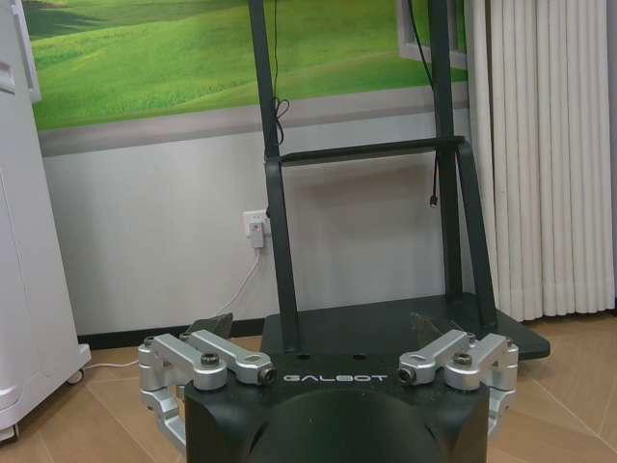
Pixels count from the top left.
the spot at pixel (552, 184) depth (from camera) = 1107 mm
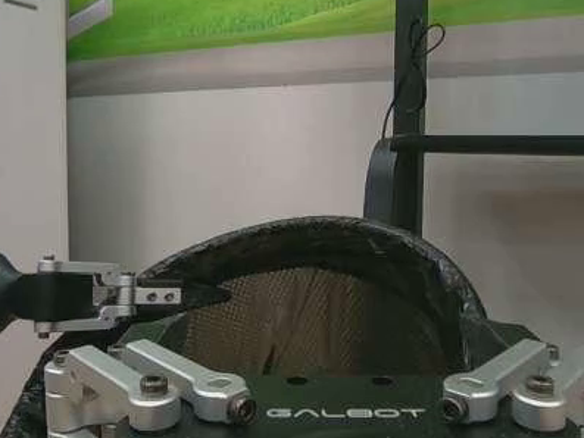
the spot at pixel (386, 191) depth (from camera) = 749 mm
